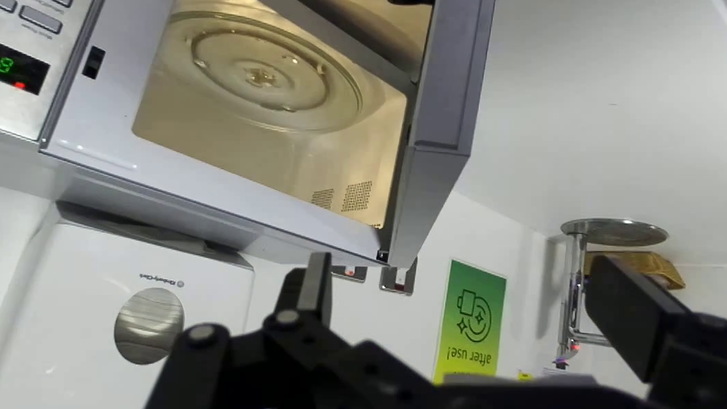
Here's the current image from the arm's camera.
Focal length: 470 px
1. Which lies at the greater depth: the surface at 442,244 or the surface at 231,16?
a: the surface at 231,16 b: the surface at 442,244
b
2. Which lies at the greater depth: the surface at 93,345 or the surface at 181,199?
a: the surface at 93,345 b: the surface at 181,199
a
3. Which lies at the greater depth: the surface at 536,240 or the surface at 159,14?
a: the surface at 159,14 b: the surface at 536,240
b
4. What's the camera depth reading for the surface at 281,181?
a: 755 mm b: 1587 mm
a
